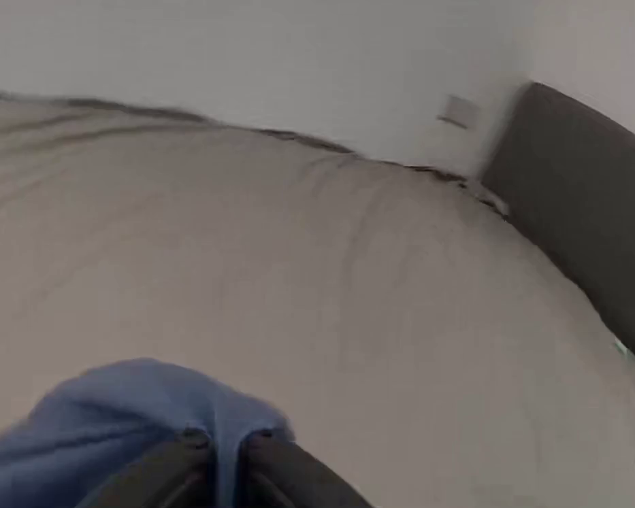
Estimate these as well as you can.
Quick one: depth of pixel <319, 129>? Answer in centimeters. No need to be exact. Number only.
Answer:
121
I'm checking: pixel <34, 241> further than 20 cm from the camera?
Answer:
yes
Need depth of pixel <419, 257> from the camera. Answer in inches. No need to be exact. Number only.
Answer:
33
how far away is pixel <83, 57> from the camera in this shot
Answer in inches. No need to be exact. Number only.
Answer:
32
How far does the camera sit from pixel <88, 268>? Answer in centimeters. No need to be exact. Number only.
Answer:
45
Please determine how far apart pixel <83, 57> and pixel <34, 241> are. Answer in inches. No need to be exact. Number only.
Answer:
27
